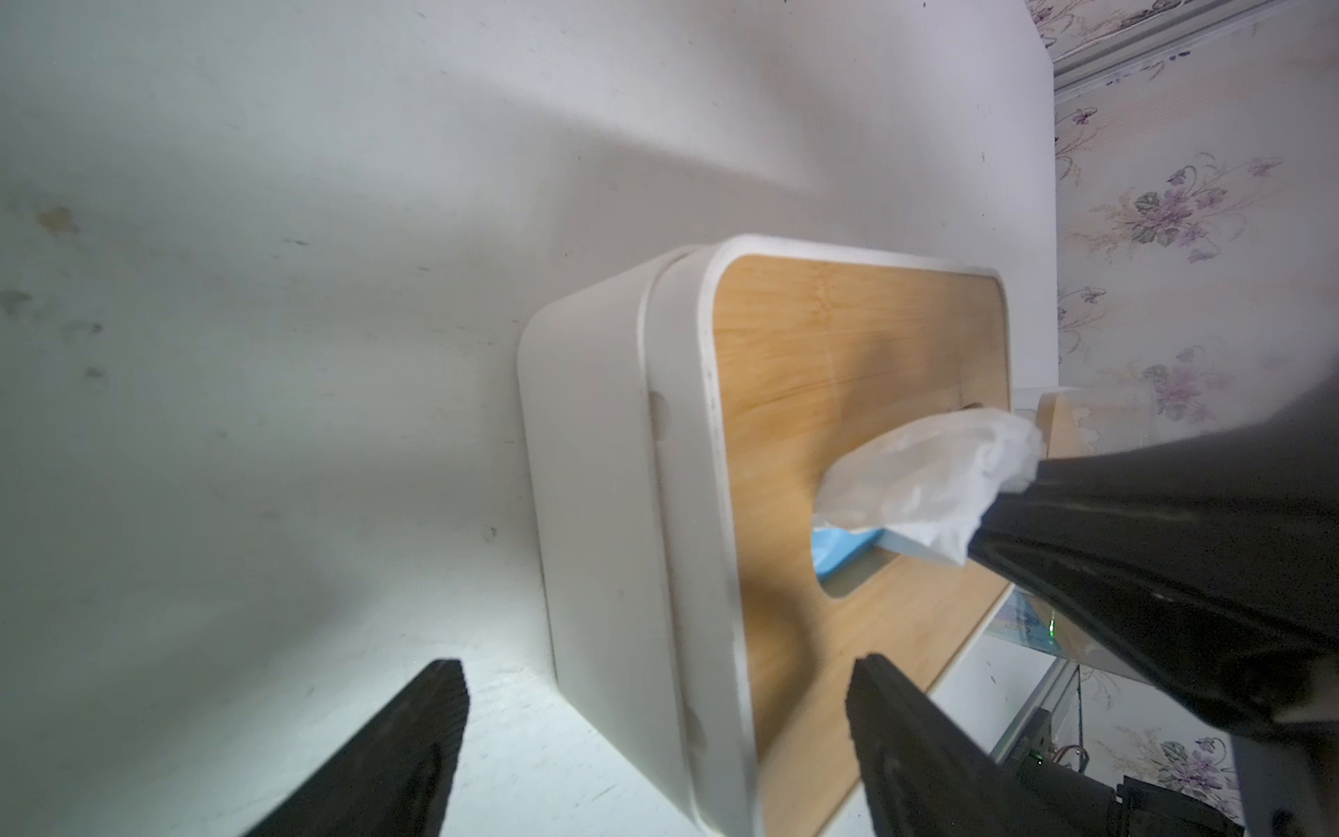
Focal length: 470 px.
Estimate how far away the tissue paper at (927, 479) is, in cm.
10.9
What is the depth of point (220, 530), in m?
0.10
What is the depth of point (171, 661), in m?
0.09
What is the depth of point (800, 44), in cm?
23.1
